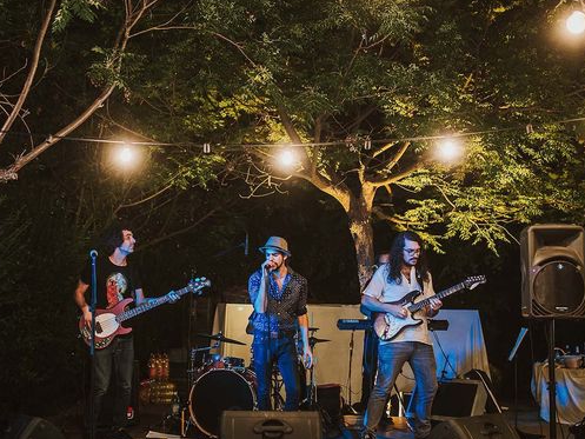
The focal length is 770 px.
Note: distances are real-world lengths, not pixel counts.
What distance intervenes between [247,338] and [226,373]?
346 centimetres

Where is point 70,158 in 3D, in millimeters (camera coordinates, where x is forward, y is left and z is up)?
(13204, 3846, 1059)

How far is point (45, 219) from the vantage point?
9680mm

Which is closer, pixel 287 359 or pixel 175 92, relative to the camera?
pixel 287 359

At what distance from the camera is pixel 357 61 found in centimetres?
997

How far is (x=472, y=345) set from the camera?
1148 cm

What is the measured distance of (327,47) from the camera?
404 inches

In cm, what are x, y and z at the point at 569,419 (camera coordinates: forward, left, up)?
(1025, -365, -264)

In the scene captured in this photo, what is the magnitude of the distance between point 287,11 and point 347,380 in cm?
512

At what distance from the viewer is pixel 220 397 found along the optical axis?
23.5 ft

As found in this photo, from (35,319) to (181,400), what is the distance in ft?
6.53

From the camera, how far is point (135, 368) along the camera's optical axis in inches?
332

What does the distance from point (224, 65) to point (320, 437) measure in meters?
6.23

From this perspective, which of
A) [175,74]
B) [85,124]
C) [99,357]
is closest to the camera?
[99,357]

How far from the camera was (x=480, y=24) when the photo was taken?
37.4 feet

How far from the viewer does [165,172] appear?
1159 cm

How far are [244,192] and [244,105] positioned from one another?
17.3 feet

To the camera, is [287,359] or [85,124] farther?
[85,124]

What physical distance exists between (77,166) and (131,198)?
1146 mm

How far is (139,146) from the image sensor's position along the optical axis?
34.3 ft

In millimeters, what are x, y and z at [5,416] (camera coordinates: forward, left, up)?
(7927, 3011, -2061)

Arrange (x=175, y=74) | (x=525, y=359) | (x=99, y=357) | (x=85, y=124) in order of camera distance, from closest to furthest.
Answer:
(x=99, y=357)
(x=175, y=74)
(x=85, y=124)
(x=525, y=359)

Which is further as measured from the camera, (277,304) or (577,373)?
(577,373)
